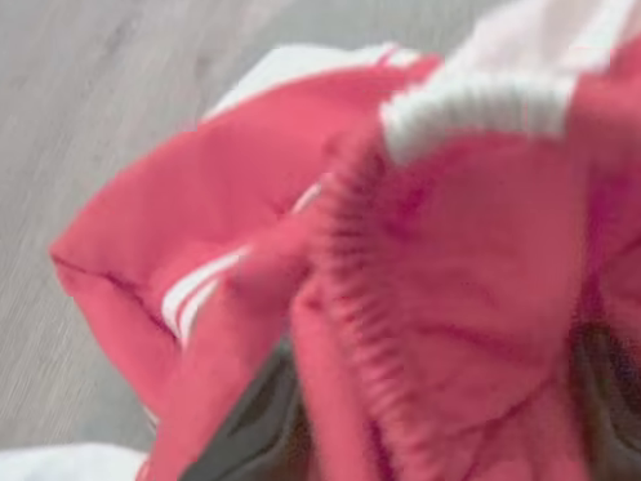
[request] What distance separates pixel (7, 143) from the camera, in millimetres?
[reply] 981 millimetres
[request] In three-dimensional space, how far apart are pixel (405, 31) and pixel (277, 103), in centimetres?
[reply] 9.2 centimetres
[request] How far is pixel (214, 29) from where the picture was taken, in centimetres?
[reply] 94.7 centimetres
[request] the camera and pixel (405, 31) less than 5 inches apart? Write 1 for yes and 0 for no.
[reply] 0
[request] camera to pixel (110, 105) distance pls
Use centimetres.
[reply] 94.4 centimetres
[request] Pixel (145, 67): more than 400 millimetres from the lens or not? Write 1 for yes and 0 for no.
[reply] 1
